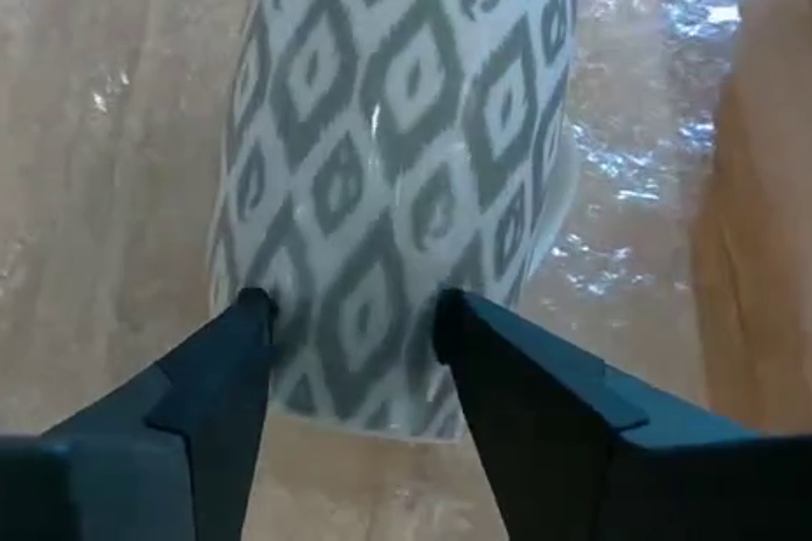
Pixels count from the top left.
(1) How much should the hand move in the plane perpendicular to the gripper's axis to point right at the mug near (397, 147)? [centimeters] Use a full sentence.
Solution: Lining up the fingers on the mug near (397, 147) means moving them 0.3 centimetres to the right and 3.3 centimetres up.
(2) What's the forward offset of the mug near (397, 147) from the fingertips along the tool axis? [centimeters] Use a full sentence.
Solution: Moving straight along its axis, the tool tip reaches the level of the mug near (397, 147) after 0.7 centimetres.
